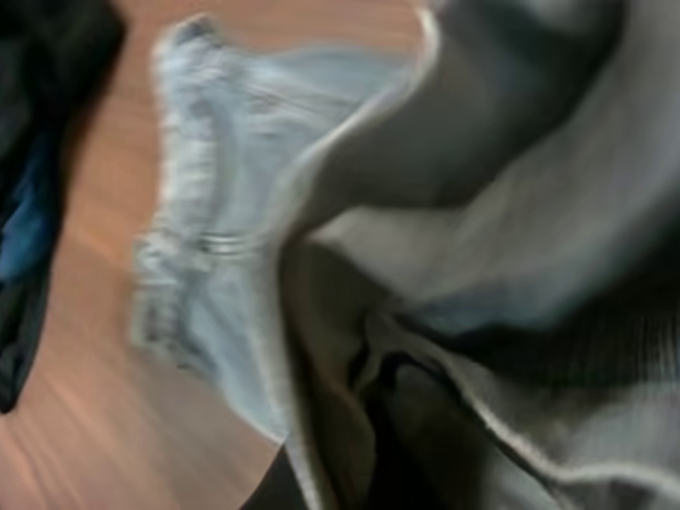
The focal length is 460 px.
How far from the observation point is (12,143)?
0.413 meters

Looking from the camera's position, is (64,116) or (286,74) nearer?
(286,74)

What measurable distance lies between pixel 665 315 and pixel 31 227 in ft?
1.650

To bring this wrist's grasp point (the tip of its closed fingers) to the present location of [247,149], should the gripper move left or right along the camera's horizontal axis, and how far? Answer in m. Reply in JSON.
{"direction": "left", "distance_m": 0.057}

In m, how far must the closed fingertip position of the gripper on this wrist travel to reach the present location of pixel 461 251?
0.126

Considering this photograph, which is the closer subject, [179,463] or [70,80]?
[179,463]

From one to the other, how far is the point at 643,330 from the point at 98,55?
1.497 ft

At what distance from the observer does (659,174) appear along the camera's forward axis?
6.76 inches

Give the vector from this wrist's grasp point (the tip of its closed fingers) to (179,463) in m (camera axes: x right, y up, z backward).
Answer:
(-0.123, -0.123, -0.253)

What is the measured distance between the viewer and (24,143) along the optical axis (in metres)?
0.421

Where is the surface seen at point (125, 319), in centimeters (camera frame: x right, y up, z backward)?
(-18.0, -5.4, -39.2)

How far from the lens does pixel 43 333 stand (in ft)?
1.549

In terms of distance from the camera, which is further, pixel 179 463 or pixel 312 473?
pixel 179 463

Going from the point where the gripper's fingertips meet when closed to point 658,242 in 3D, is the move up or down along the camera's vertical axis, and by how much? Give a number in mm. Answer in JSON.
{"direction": "up", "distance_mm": 39}

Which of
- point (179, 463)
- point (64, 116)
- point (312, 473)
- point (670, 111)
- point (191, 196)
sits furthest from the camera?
point (64, 116)

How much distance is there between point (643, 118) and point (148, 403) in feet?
1.240

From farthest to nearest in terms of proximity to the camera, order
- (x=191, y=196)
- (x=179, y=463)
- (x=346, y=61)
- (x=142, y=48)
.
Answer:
(x=142, y=48), (x=179, y=463), (x=191, y=196), (x=346, y=61)

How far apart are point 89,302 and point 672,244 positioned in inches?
17.29

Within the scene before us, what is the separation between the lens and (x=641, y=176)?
0.175m

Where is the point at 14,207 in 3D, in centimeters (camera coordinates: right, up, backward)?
(-31.0, 4.5, -44.4)

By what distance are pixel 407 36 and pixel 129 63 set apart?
10.72 inches

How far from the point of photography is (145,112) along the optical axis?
15.28 inches

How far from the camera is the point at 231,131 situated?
0.907ft

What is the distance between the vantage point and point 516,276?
7.72 inches

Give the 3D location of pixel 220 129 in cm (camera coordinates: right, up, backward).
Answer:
(-7.2, 7.6, -27.9)

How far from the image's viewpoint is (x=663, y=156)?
172 millimetres

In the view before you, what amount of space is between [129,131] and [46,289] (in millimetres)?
194
